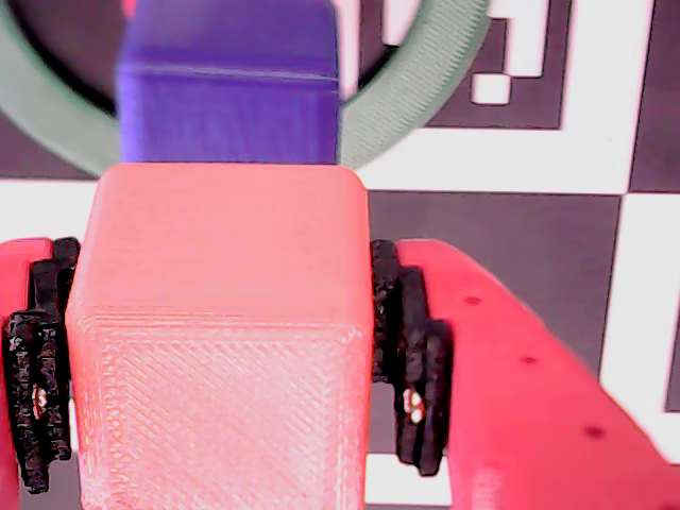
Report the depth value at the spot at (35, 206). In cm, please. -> 12.5cm
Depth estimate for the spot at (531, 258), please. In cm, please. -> 12.9cm
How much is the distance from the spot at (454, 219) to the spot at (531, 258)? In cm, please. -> 1.7cm
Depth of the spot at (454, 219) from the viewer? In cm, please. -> 12.6cm
